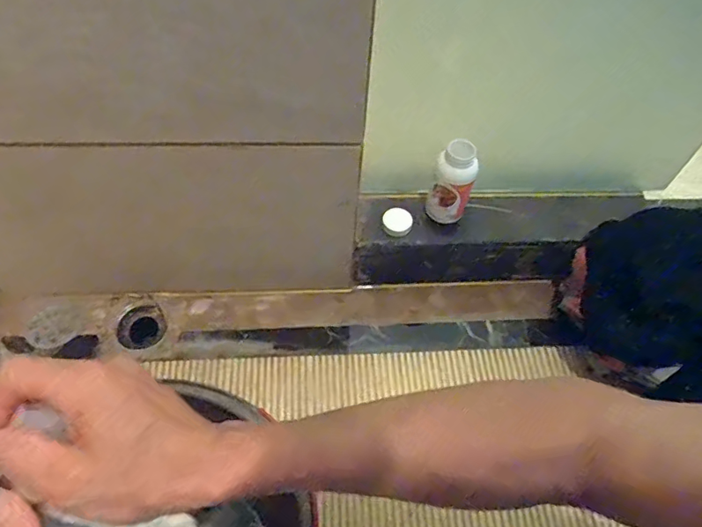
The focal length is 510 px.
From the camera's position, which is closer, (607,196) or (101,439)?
(101,439)

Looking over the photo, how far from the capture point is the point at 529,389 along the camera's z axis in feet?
1.03

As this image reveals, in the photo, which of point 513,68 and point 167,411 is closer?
point 167,411

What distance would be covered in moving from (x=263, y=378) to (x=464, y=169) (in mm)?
346

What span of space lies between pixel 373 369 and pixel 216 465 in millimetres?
407

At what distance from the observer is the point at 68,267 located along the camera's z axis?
2.244 ft

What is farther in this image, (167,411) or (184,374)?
(184,374)

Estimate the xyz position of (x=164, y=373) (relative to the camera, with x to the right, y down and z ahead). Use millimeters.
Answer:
(-228, 134, 627)

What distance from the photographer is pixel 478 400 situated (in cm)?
31.2

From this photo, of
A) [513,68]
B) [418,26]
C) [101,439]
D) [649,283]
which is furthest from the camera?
[649,283]

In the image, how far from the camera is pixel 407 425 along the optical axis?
301 millimetres

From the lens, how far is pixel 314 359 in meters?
0.65

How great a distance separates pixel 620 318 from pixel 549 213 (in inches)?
6.41

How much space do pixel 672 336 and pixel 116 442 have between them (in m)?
0.63

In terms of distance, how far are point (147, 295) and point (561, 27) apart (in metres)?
0.57

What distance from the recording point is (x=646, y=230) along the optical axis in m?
0.59

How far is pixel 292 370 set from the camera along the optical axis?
2.104 ft

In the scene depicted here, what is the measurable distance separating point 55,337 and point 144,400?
50.2 cm

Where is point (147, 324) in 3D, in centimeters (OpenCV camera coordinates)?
(-26.9, 8.1, 67.9)

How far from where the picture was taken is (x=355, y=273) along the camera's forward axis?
678 mm

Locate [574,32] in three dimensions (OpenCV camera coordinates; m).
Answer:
(0.142, -0.147, 0.326)

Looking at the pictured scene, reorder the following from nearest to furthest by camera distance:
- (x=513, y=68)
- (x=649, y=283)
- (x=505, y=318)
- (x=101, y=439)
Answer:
1. (x=101, y=439)
2. (x=513, y=68)
3. (x=649, y=283)
4. (x=505, y=318)

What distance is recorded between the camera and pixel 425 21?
464mm
